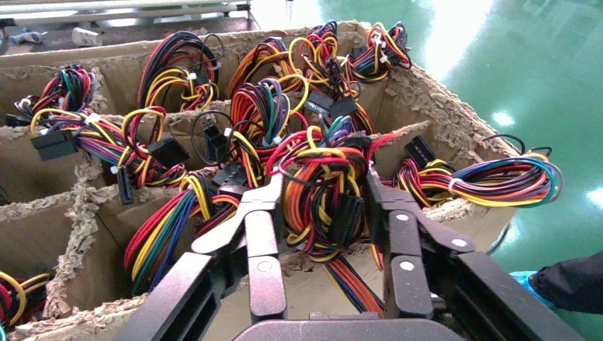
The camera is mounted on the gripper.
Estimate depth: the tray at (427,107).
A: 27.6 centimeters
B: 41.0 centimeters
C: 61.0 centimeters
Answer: A
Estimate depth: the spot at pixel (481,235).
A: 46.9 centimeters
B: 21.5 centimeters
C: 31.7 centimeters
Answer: B
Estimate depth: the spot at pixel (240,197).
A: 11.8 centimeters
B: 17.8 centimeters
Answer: B
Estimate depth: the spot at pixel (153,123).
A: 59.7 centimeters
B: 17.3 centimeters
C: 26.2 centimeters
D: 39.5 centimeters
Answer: C
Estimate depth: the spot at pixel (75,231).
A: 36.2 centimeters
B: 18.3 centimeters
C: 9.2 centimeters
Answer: B
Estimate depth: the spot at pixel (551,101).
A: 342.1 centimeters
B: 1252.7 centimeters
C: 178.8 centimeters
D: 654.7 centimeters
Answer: C
